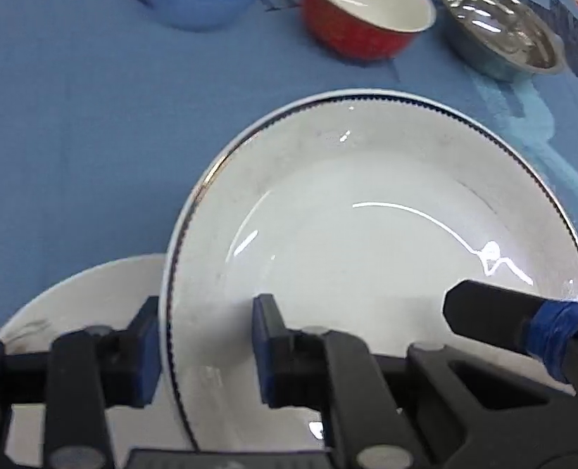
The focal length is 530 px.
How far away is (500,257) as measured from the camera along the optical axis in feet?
0.673

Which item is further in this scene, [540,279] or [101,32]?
[101,32]

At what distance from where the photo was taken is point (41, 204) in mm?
254

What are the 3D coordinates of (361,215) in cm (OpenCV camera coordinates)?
(2.7, -0.7, 19.4)

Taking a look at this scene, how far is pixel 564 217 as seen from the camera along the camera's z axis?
0.651ft

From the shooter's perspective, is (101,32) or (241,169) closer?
(241,169)

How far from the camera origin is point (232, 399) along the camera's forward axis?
148 millimetres

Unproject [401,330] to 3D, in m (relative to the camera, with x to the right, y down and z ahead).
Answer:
(0.041, 0.035, 0.187)

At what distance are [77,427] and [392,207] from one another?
0.506 feet

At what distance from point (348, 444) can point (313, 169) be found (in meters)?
0.134

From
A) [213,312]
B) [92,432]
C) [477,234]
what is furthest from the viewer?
[477,234]

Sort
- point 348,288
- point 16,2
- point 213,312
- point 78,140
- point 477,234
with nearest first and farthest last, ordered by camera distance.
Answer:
1. point 213,312
2. point 348,288
3. point 477,234
4. point 78,140
5. point 16,2

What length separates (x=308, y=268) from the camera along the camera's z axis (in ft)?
0.593

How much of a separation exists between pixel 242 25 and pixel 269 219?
254 mm

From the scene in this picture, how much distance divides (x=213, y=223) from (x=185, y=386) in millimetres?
52

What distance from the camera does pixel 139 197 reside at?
0.906 feet

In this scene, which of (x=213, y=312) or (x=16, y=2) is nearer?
(x=213, y=312)

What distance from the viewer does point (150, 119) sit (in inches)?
12.02

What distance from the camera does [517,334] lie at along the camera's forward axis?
16.8cm

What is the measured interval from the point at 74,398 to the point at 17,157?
0.231m

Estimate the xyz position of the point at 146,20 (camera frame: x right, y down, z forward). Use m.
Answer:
(-0.102, -0.156, 0.350)

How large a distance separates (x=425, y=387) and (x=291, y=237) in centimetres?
10.0

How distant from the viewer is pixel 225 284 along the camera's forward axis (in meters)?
0.164
